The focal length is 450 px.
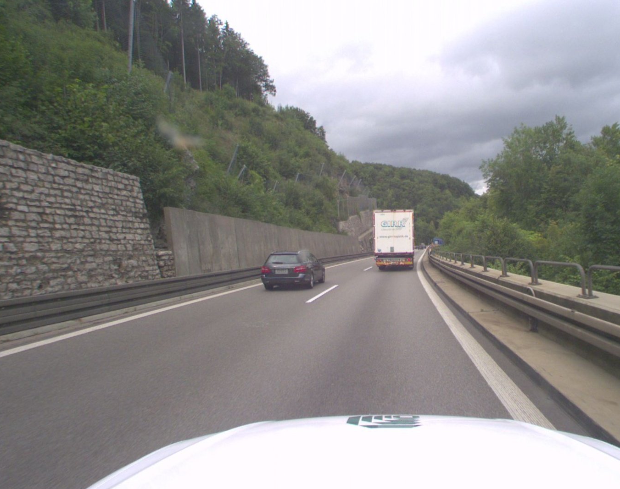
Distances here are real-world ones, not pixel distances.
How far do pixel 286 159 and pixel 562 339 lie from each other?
200 feet

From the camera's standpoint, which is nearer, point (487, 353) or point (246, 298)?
point (487, 353)

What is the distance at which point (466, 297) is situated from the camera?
11.4 m

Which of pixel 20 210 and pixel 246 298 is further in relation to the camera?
pixel 246 298

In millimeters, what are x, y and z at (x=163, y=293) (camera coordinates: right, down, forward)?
(-4293, 1452, 14348)

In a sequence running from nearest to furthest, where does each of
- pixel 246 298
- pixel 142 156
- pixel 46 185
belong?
pixel 46 185
pixel 246 298
pixel 142 156

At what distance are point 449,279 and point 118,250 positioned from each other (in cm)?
1203

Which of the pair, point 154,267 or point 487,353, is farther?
point 154,267

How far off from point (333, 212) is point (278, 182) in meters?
11.0

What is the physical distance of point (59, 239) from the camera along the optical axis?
37.6ft

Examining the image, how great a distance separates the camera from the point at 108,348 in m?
7.66

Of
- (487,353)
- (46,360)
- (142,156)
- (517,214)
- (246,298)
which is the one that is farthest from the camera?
(517,214)

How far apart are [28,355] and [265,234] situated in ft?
63.8

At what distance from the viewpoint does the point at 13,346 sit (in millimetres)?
8207

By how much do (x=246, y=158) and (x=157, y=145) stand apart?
3092 cm

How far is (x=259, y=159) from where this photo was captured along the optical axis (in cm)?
5058

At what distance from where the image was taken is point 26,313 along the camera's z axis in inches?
376

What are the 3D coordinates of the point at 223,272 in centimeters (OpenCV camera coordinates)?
(-333, 112, 1883)

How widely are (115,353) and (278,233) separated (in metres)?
22.1

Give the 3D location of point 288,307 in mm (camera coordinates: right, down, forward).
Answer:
(-475, 1658, 12013)

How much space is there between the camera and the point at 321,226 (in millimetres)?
52205

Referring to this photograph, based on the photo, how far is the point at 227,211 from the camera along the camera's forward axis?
26470 millimetres

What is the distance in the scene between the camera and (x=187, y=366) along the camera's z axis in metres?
6.18
